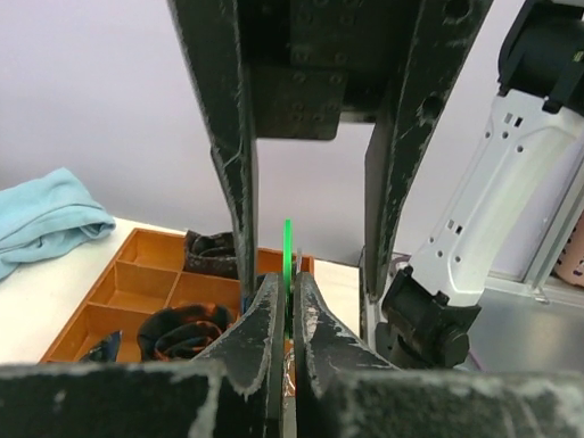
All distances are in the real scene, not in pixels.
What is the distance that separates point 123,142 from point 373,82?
0.658m

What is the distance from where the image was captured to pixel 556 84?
338 millimetres

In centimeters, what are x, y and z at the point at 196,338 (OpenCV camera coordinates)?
(-9.8, 12.2, 45.3)

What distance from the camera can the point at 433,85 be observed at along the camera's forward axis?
0.147 meters

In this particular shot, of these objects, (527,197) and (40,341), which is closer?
(527,197)

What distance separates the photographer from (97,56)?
691mm

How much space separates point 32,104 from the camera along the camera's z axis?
0.738 m

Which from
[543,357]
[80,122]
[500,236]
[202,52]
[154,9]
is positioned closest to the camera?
[202,52]

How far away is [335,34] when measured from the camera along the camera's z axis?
0.155 m

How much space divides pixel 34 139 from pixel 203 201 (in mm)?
307

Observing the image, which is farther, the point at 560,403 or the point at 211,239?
the point at 211,239

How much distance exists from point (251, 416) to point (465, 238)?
386 mm

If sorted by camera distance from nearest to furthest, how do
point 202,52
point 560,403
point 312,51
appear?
point 560,403, point 202,52, point 312,51

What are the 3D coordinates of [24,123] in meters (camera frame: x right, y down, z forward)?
(-0.454, -0.162, 0.754)

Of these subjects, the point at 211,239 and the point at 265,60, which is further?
the point at 211,239

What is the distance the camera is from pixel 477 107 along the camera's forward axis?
66.4 cm

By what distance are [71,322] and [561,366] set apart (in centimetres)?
61.1

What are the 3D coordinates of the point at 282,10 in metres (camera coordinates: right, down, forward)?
(-0.003, -0.071, 0.151)

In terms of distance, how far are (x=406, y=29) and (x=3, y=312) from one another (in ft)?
1.814

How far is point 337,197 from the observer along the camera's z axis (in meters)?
0.749

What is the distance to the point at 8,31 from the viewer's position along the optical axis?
2.262ft

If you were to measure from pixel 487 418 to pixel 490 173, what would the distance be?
1.266 ft

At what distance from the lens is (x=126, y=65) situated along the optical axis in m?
0.692
